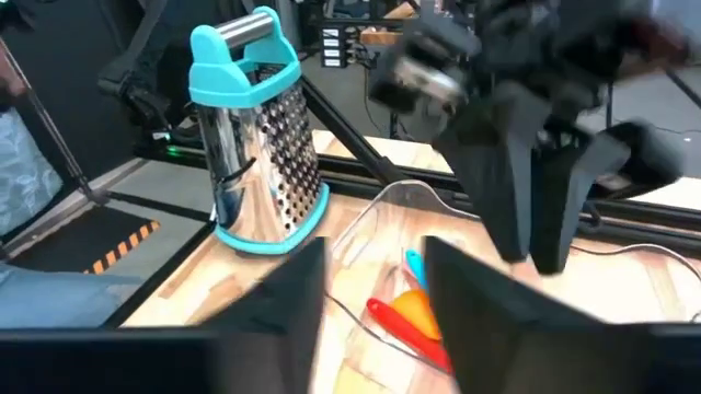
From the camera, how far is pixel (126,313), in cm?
About 37.5 cm.

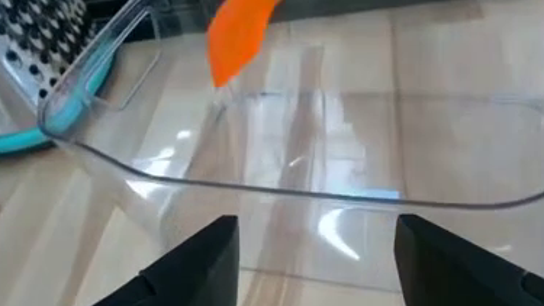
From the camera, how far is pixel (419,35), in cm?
About 36.0 cm.

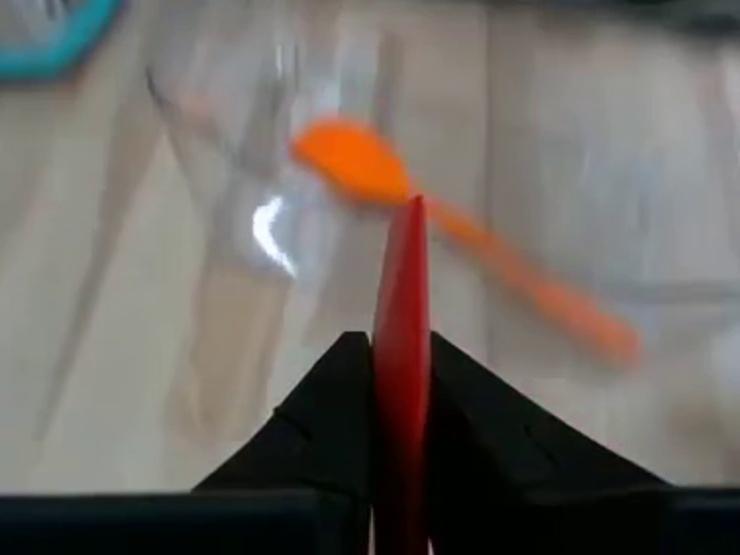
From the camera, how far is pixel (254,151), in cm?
About 34.3 cm.

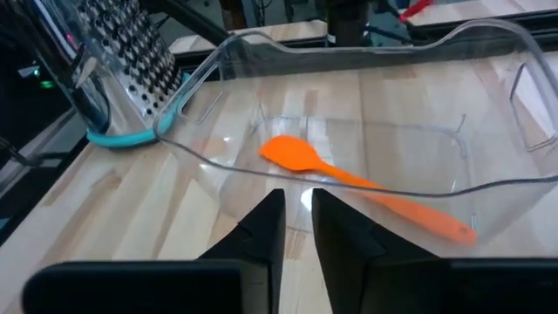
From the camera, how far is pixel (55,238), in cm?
About 28.6 cm.

